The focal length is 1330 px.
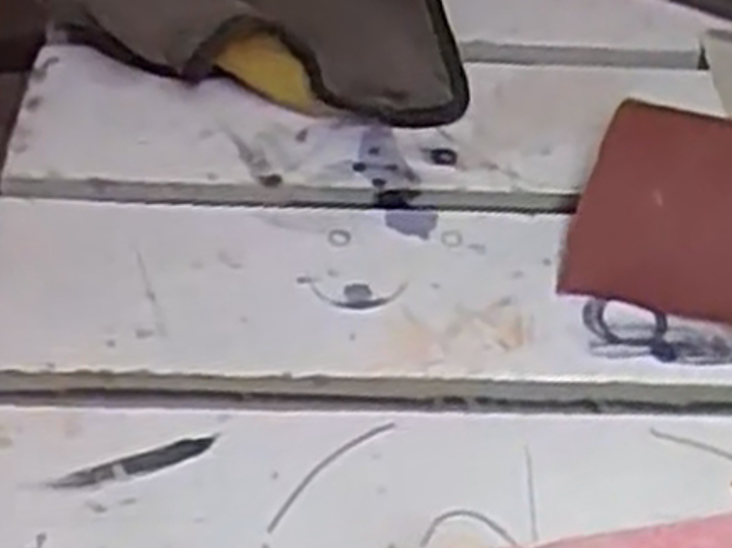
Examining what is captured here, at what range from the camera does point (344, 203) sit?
0.56 metres

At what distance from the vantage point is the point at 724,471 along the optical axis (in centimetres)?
47.3

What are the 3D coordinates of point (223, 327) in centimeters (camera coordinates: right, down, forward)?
(-5.3, 2.0, 51.2)

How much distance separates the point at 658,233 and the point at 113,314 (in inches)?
8.40

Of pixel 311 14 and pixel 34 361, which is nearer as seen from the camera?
pixel 34 361

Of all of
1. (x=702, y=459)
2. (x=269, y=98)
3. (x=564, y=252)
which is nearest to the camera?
(x=702, y=459)

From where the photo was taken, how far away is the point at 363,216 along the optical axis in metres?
0.56

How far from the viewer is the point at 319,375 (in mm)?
500

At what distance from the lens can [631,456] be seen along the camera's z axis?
1.564ft

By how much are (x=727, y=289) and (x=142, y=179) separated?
0.25 m

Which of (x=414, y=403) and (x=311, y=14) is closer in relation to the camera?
(x=414, y=403)

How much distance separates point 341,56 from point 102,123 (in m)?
0.11

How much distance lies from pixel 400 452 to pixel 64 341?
13.0 centimetres

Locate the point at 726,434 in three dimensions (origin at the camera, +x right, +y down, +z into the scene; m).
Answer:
(0.132, 0.059, 0.485)

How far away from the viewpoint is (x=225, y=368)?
502 mm

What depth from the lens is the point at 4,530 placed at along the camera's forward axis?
45.4 centimetres

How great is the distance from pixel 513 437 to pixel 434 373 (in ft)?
0.13

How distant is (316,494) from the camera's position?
18.26 inches

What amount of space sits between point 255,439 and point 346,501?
0.04m

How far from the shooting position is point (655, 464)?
47.3 centimetres

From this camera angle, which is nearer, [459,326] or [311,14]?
[459,326]

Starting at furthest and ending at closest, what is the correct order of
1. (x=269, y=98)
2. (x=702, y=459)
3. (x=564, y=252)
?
(x=269, y=98) > (x=564, y=252) > (x=702, y=459)

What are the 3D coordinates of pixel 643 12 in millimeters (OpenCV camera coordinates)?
(139, -130, 648)
